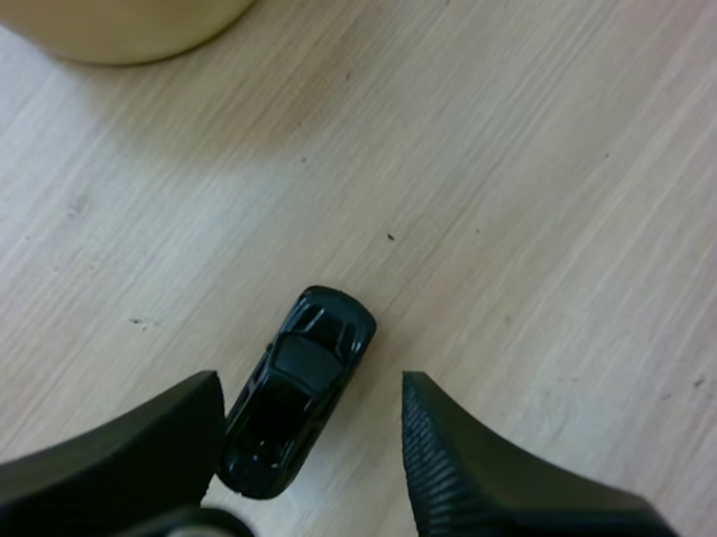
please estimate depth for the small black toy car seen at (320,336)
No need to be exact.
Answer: 14 centimetres
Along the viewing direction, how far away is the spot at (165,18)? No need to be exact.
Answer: 13 centimetres
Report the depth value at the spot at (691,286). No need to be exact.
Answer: 14 centimetres
